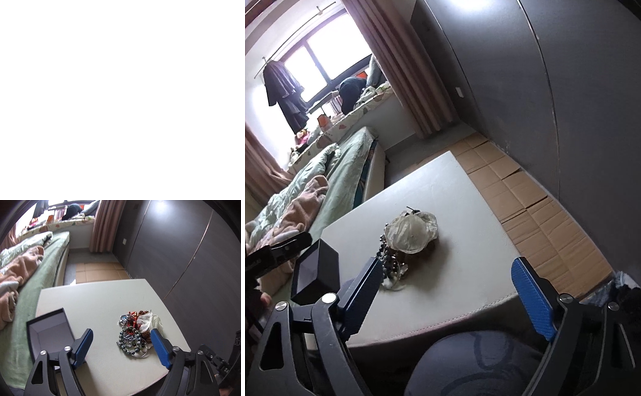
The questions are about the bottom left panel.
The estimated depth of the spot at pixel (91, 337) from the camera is 10.1 centimetres.
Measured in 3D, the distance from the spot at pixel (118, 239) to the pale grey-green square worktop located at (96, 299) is 146.3 centimetres.
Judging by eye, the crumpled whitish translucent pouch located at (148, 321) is 22.2 centimetres from the camera.
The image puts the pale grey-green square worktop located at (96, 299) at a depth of 27.5 centimetres.
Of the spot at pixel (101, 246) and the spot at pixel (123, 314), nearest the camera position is the spot at pixel (123, 314).
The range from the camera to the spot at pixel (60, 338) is 17.1 centimetres.
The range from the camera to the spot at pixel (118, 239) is 127.3 centimetres.
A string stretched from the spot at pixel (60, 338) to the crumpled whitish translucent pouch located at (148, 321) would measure 21.7 centimetres.
